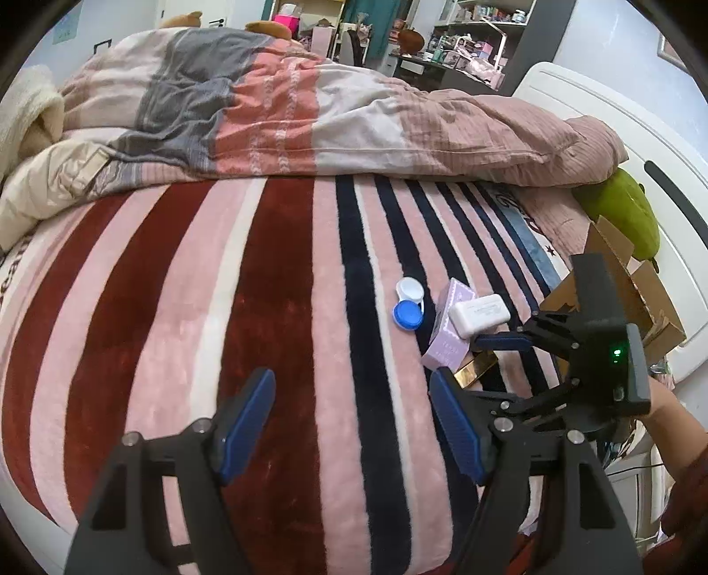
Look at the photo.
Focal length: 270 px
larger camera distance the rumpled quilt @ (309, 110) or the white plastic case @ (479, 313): The rumpled quilt.
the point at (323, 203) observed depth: 36 cm.
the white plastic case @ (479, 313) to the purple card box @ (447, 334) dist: 4 cm.
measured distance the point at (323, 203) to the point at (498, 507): 37 cm.
